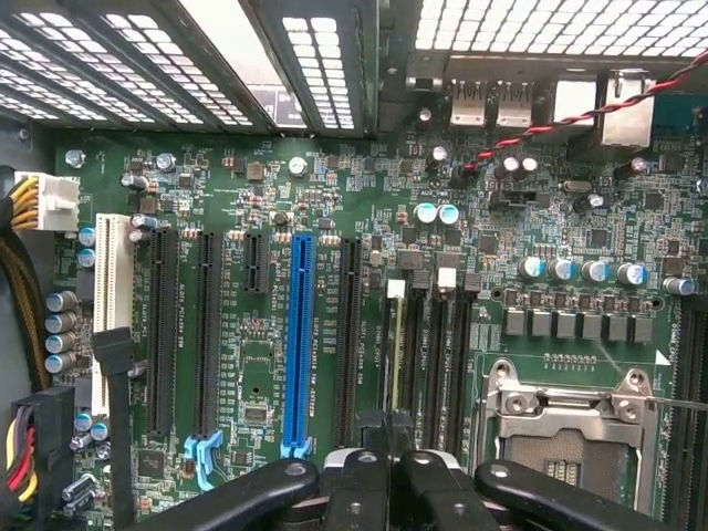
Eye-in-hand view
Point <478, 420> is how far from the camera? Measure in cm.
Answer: Somewhere near 18.6 centimetres.
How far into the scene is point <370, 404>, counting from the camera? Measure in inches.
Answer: That's 7.5 inches.
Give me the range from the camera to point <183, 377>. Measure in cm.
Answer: Looks like 19.5 centimetres.
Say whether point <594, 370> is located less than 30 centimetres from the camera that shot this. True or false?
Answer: true
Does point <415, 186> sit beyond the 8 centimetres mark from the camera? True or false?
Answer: true
